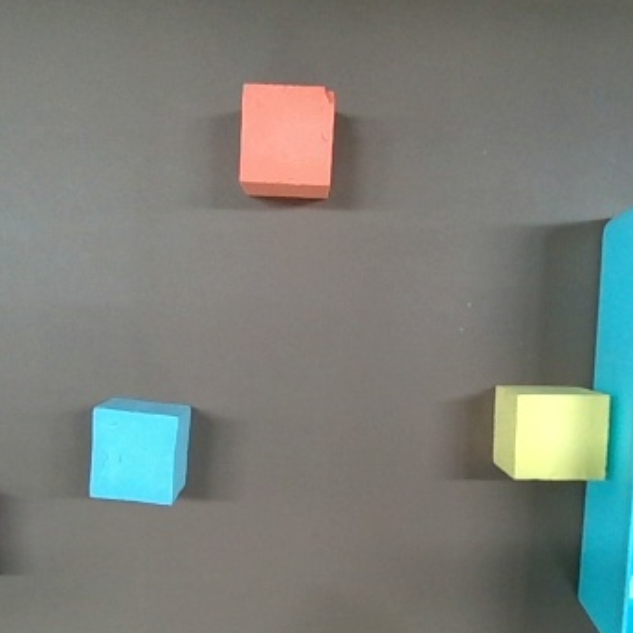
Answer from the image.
Prompt: I'm about to grab the top block at (285,138). How wide is it? Answer in inches. No need to be exact. Say it as you would aloud.
Response: two inches

Prompt: From the camera, how far is the top block at (285,138)? Answer in inches. No need to be exact. Say it as you would aloud.
Response: eighteen inches

